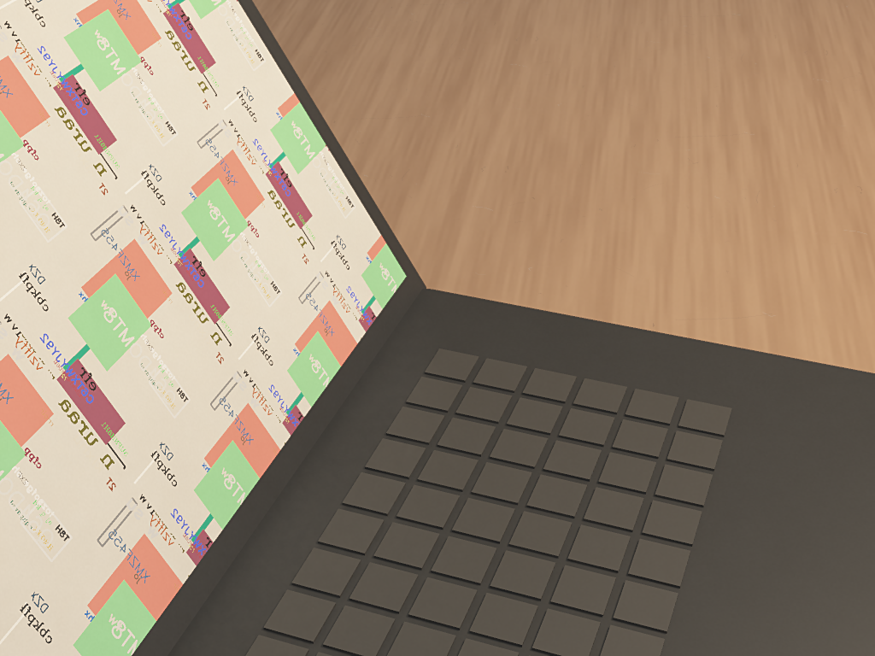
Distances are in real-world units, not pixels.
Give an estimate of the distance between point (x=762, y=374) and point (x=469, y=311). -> 11.6 centimetres
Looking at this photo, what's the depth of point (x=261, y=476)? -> 41.9 centimetres
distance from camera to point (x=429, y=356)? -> 48.8 centimetres
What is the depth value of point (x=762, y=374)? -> 47.6 centimetres
